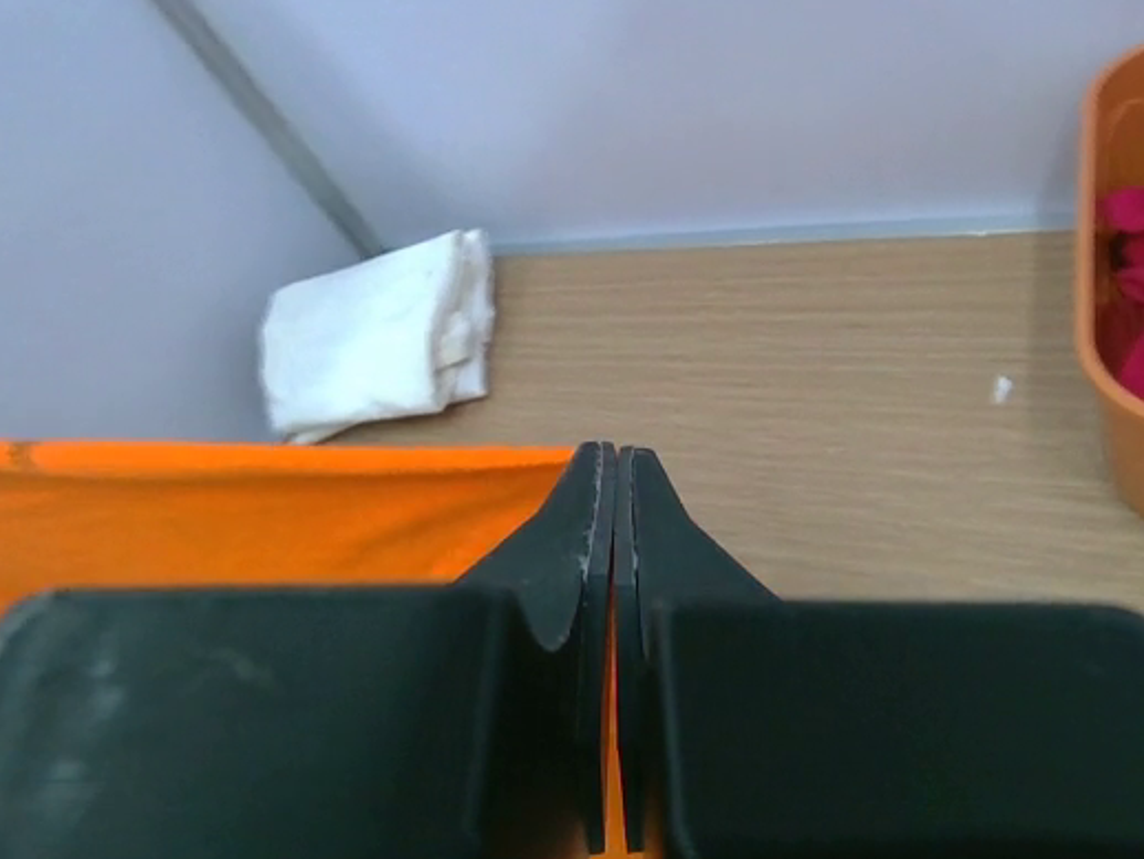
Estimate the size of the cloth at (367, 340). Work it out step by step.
Physical span ≈ 27.8 cm
Edges: (260, 366), (492, 310)
Span in pixels = √((492 - 260)² + (366 - 310)²) = 239 px
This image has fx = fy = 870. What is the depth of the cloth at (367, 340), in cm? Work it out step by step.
Distance = focal length × physical span / span in pixels = 870 × 27.8 / 239 = 101.2 cm
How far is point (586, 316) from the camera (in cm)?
98.5
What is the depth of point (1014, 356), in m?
0.74
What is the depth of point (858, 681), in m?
0.03
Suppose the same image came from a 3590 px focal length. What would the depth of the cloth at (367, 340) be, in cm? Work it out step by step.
Distance = focal length × physical span / span in pixels = 3590 × 27.8 / 239 = 417.6 cm
